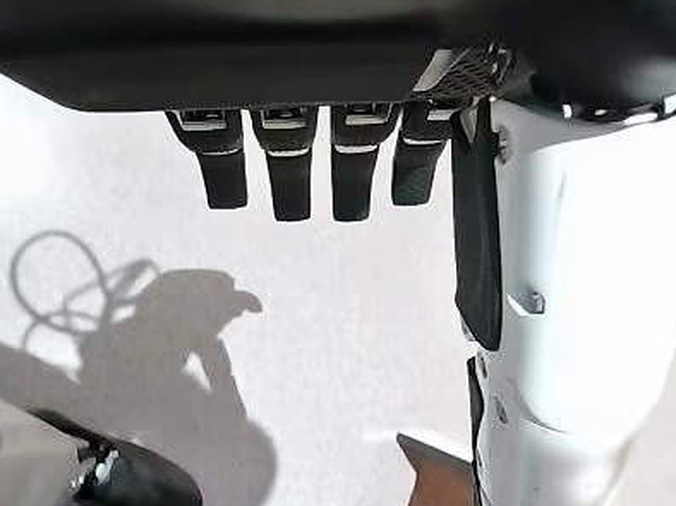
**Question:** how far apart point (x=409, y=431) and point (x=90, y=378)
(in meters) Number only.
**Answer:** 0.318

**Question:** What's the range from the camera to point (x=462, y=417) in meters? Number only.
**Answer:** 0.611

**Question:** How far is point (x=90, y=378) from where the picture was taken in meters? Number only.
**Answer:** 0.490

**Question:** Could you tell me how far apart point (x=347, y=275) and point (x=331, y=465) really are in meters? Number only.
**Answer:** 0.197

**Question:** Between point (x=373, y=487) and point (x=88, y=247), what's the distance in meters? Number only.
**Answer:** 0.362

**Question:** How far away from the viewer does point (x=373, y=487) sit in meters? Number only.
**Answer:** 0.550

